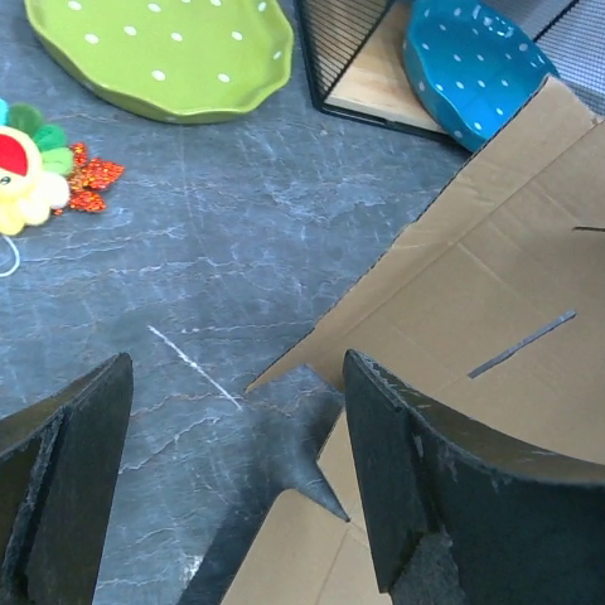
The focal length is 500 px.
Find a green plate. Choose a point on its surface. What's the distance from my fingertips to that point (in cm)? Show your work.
Where the fingertips would meet: at (237, 366), depth ≈ 14.9 cm
Green plate: at (187, 62), depth ≈ 34.2 cm
Ahead = object depth − fingertip depth = 34.2 − 14.9 = 19.3 cm
Right of the fingertips ≈ -3.7 cm
Down from the fingertips ≈ -18.7 cm
Distance = √(ahead² + right² + down²) = √(19.3² + (-3.7)² + (-18.7)²) = 27.1 cm
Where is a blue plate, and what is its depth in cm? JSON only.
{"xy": [475, 68], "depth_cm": 45.9}
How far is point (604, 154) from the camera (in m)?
0.179
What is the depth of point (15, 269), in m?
0.252
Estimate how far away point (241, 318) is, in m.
0.291
